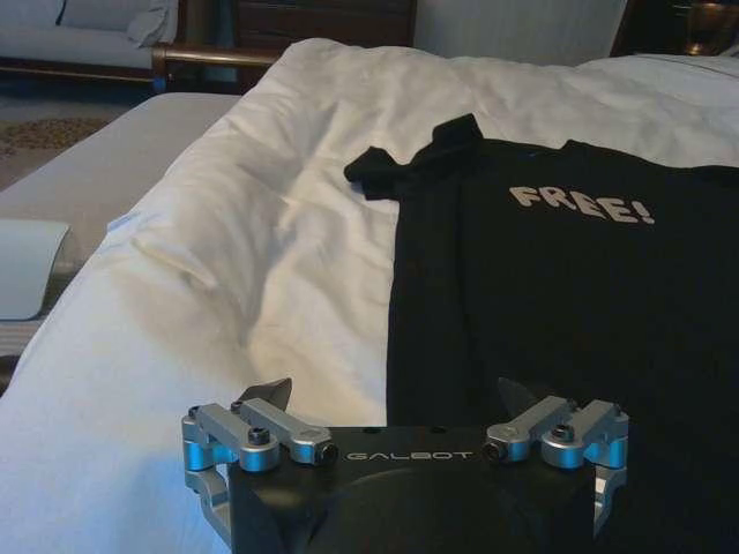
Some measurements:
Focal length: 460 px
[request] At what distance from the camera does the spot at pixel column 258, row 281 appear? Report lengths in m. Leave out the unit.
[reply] 0.385
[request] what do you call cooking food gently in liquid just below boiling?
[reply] simmering
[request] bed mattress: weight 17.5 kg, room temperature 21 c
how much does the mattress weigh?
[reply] 17.5 kg
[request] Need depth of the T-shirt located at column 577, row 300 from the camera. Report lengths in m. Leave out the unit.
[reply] 0.389
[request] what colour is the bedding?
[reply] white
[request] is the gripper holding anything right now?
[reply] no, its jaws are open and nothing is between them.
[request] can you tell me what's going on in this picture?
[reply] an open robot gripper is reaching over a bed where a black top with "FREE!" printed on it is laid out on white bedding, with a sofa in the background.
